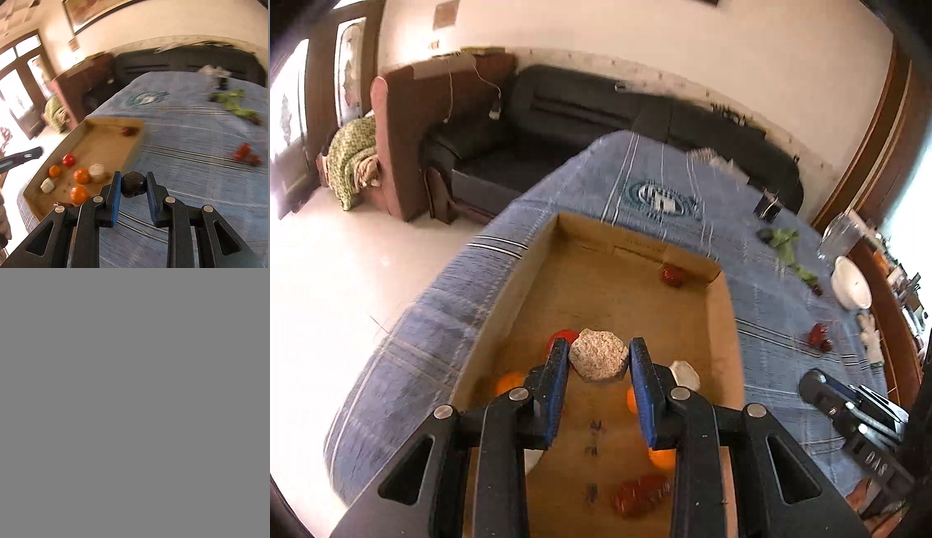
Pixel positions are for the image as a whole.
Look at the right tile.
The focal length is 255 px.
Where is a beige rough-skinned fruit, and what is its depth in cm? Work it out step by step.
Pixel: (599, 360)
Edges: (595, 382), (602, 330)
Apparent size = sqrt((602 - 595)^2 + (382 - 330)^2) = 52 px
True size ≈ 2.5 cm
Distance = focal length * true size / apparent size = 255 * 2.5 / 52 = 12.3 cm
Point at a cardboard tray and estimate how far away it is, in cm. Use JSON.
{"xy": [518, 298], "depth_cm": 21.1}
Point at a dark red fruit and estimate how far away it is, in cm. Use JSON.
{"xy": [674, 275], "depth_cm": 27.7}
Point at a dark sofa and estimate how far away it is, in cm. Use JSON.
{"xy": [585, 112], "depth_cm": 116.0}
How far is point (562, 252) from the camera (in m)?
0.273
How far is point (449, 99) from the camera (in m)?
0.897
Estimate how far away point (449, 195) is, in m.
1.097
